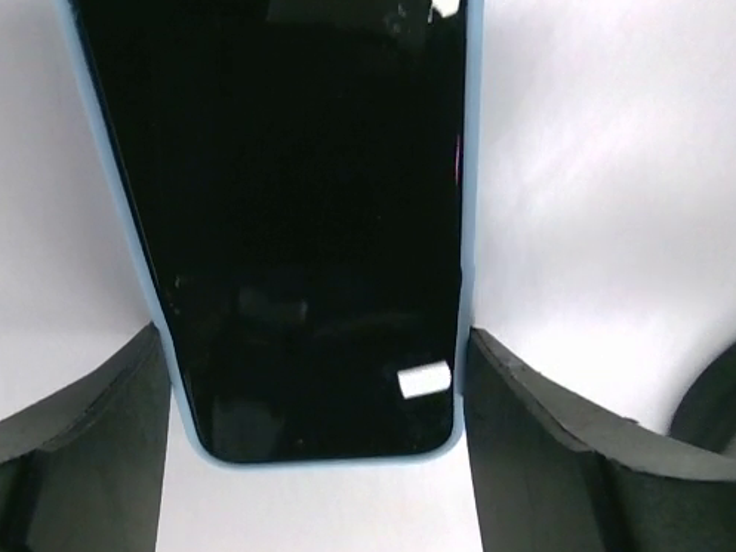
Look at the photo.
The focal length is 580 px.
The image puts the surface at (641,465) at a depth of 7 centimetres.
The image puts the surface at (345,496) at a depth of 19 centimetres.
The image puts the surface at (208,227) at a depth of 11 centimetres.
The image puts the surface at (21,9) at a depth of 10 centimetres.
